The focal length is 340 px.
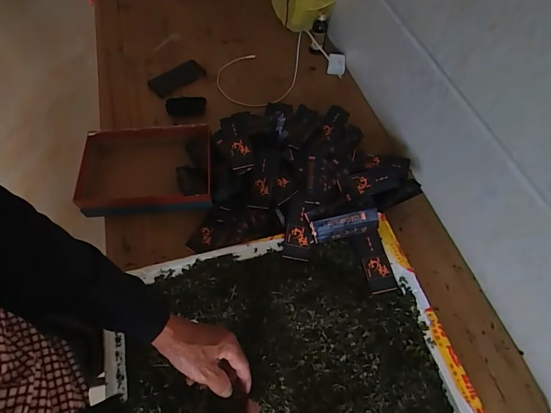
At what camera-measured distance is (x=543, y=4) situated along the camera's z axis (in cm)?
48.8

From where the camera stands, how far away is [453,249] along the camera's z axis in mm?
767

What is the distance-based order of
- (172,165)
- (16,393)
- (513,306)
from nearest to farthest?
(16,393), (513,306), (172,165)

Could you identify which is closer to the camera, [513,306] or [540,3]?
[540,3]

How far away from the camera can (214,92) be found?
0.936 m

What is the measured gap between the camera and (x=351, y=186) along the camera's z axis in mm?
760

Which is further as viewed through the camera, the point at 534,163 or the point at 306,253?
the point at 306,253

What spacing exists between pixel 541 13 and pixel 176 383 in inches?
31.09

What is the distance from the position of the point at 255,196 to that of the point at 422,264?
1.270 ft

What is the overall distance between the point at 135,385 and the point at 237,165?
0.472 meters

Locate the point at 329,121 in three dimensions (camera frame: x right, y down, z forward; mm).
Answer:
(134, -215, 859)

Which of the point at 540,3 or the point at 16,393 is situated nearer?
the point at 16,393

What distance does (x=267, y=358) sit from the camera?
0.571m

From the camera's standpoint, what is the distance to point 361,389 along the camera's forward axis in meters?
0.561

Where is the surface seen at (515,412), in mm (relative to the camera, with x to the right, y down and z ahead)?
(415, 358, 617)

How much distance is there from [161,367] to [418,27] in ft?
2.787

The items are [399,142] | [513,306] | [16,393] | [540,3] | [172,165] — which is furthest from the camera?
[399,142]

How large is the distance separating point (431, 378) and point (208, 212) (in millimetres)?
528

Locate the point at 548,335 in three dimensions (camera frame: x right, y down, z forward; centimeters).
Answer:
(45.7, 21.7, 60.2)

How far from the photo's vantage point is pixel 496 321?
69.3 cm

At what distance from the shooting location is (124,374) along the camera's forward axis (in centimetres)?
57.3

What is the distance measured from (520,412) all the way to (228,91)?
984 millimetres

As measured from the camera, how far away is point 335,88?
39.76 inches
